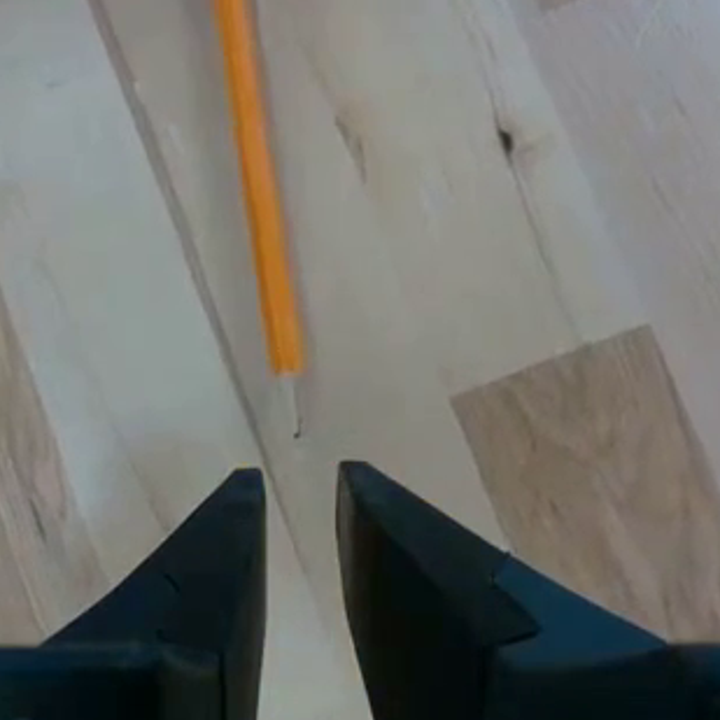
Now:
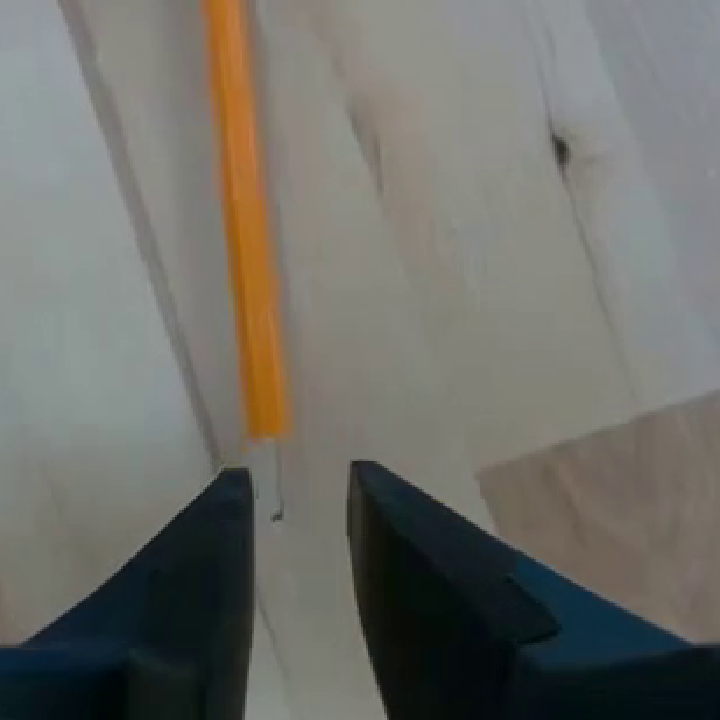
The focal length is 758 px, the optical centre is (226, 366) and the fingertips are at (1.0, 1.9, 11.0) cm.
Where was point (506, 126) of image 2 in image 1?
[462, 124]
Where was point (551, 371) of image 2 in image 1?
[506, 315]
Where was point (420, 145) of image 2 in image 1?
[394, 141]
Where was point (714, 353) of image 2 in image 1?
[635, 294]
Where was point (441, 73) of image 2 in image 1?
[408, 83]
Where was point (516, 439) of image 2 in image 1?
[480, 369]
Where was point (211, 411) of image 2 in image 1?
[239, 370]
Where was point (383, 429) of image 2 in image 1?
[377, 368]
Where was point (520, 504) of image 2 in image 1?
[487, 422]
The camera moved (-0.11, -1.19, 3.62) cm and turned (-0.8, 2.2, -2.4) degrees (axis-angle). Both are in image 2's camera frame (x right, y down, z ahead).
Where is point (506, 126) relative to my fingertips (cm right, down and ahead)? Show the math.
Same point in image 1: (462, 124)
Lens distortion: small
With the camera's turn undone = (462, 124) rotated by (0.8, -2.2, 2.4) degrees = (441, 125)
Shift in x = 441 - 506 = -65 px
Pixels from centre = 441 - 226 = 215 px
Depth = (focal length × move right - pixels from centre × move ahead) / shift = (758 × (-0.11) - 215 × 3.62) / (-65) = (-83.38 - 778.3) / (-65) = -861.68 / (-65) = 13.3 cm
Right of the camera = (x - centre x) × depth / focal length = (506 - 226) × 13.3 / 758 = 4.9 cm
Down from the camera = (y - centre y) × depth / focal length = (126 - 366) × 13.3 / 758 = -4.2 cm
From the fingertips = (right, down, depth) - fingertips = (4.9, -4.2, 13.3) - (1.0, 1.9, 11.0) = (3.9, -6.1, 2.3) cm
Between the fingers? no
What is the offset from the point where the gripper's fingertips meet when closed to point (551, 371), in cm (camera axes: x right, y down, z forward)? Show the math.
Same point in image 1: (506, 315)
Lens distortion: small
With the camera's turn undone = (506, 315) rotated by (0.8, -2.2, 2.4) degrees = (476, 316)
Shift in x = 476 - 551 = -75 px
Pixels from centre = 476 - 226 = 250 px
Depth = (focal length × move right - pixels from centre × move ahead) / shift = (758 × (-0.11) - 250 × 3.62) / (-75) = (-83.38 - 905) / (-75) = -988.38 / (-75) = 13.2 cm
Right of the camera = (x - centre x) × depth / focal length = (551 - 226) × 13.2 / 758 = 5.7 cm
Down from the camera = (y - centre y) × depth / focal length = (371 - 366) × 13.2 / 758 = 0.1 cm
From the fingertips = (right, down, depth) - fingertips = (5.7, 0.1, 13.2) - (1.0, 1.9, 11.0) = (4.7, -1.8, 2.2) cm
Between the fingers? no
